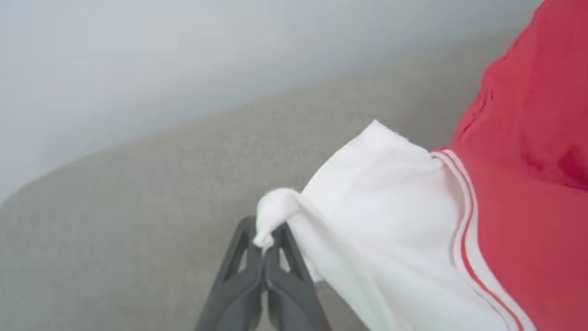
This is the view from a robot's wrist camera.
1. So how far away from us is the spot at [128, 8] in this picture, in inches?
The spot at [128, 8] sits about 16.1 inches away.
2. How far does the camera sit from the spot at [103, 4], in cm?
It's about 39.6 centimetres away.
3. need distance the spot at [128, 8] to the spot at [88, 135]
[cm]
21.9 centimetres
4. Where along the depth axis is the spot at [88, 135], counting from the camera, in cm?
About 52.3 centimetres from the camera.
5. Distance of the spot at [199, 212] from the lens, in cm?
That's 30.7 centimetres.
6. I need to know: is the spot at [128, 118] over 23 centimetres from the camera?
Yep
